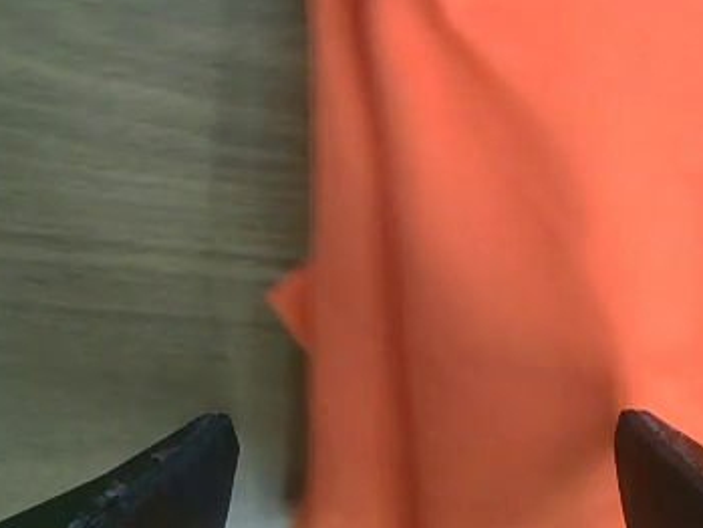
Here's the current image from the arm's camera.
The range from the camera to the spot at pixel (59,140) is 0.142 m.
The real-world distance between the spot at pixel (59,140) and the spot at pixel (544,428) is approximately 0.101 m.
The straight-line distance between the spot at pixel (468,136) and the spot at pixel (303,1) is 0.040 m.
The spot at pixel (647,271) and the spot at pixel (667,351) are 0.018 m apart.
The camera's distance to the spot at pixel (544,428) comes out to 0.145 m.
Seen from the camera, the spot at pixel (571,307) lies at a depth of 0.144 m.
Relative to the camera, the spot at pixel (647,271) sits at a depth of 0.150 m.
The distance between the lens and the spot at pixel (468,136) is 0.140 m.
